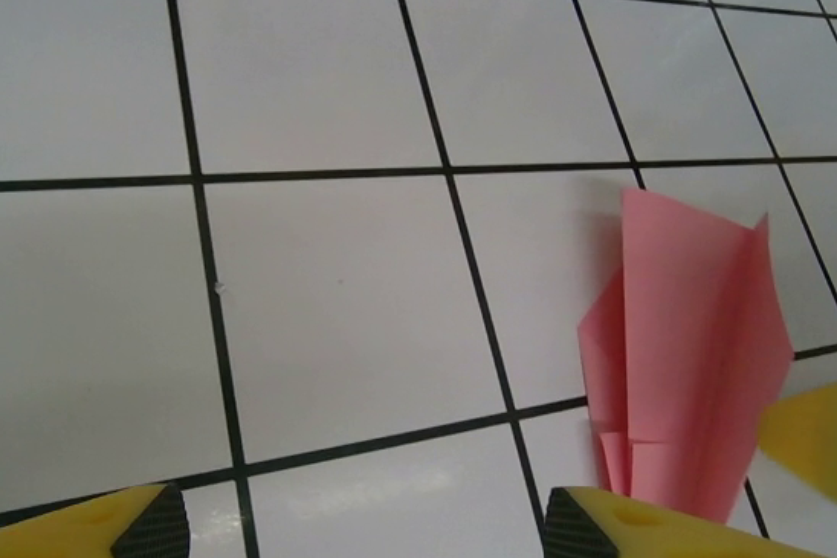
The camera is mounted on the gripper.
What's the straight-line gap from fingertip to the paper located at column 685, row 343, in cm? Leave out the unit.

21.0

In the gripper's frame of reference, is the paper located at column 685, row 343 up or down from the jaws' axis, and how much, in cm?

5.9 down

